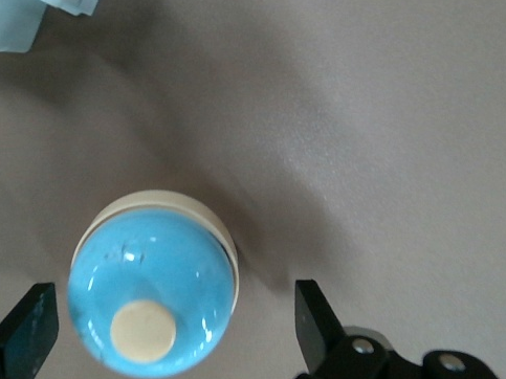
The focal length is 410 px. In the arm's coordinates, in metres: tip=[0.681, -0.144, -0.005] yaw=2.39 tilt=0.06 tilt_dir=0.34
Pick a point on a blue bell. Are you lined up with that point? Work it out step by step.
Blue bell: pixel (150, 282)
Where the gripper would land: (175, 288)
Error right in the image ≈ -0.004 m
Error up in the image ≈ 0.022 m
Image right, in the arm's axes = (cos(yaw), sin(yaw)) = (cos(2.39), sin(2.39)) = (-0.731, 0.683)
Image up, in the arm's axes = (-sin(yaw), cos(yaw)) = (-0.683, -0.731)
Move = error right · image right + error up · image up = -0.004 · (-0.731, 0.683) + 0.022 · (-0.683, -0.731) = (-0.012, -0.019) m
Goal = tip + move = (0.681, -0.144) + (-0.012, -0.019) = (0.669, -0.163) m
Length of the move = √((-0.012)² + (-0.019)²) = 0.022 m
Lined up (within 0.02 m)? 0.022 ≥ 0.02, so no
